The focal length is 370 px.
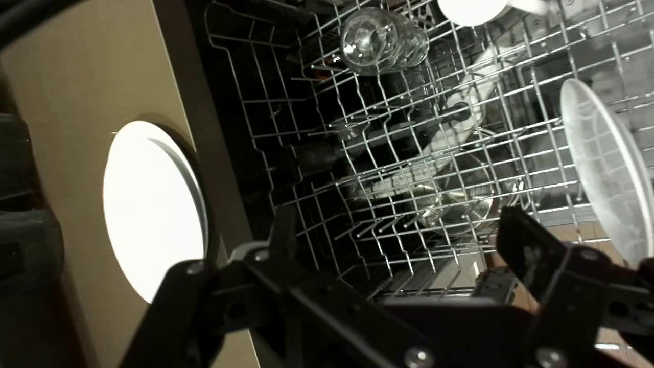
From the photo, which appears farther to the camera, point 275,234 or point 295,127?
point 295,127

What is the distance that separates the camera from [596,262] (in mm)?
112

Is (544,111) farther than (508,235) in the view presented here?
Yes

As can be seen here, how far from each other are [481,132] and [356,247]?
28.5 cm

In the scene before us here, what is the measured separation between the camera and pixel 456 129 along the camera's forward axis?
571 mm

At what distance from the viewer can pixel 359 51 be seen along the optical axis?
17.41 inches

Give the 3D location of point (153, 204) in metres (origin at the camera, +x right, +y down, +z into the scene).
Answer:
(-0.204, 0.023, 0.435)

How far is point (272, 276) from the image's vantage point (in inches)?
4.16

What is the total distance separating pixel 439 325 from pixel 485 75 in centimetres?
50.7

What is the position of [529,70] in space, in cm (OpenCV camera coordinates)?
(26.1, -14.9, 48.9)

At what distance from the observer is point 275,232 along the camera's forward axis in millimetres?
134

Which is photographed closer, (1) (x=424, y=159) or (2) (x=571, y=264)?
(2) (x=571, y=264)

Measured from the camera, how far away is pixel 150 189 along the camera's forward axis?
0.432 m

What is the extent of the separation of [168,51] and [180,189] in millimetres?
143

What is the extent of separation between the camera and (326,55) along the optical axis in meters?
0.636

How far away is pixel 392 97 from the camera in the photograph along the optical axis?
595mm

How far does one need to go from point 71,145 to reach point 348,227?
1.524 ft

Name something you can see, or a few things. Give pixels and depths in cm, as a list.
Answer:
- rack plate [605, 171]: 39.4 cm
- counter [66, 97]: 54.9 cm
